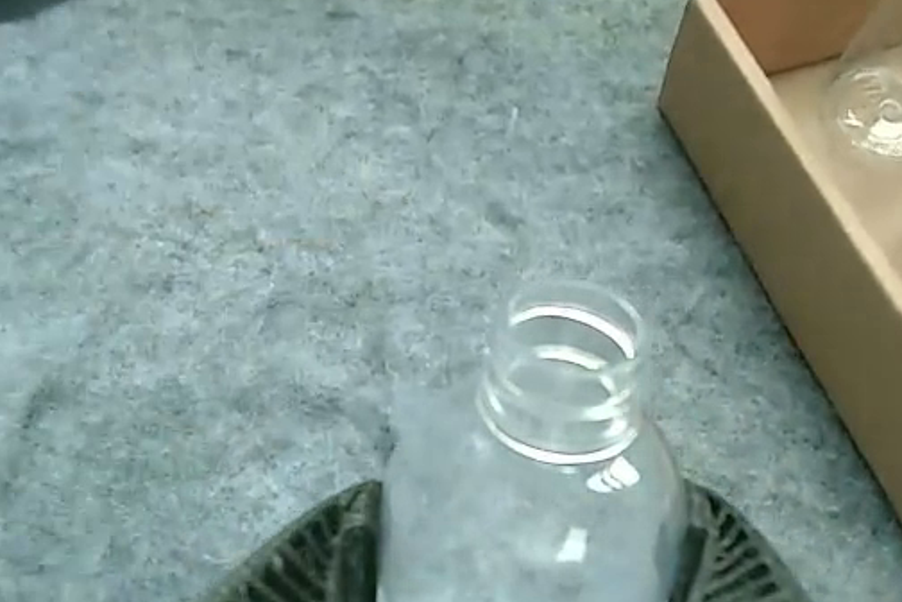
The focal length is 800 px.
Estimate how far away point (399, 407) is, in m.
0.197
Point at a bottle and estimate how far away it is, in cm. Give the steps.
Location: (534, 509)
Endpoints: (384, 527), (681, 536)
Apparent size = √((681 - 384)² + (536 - 527)²) = 297 px
True size ≈ 4.1 cm
Distance from the camera = focal length × true size / apparent size = 800 × 4.1 / 297 = 11.0 cm
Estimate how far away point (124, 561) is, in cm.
17.8
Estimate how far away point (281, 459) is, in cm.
19.0
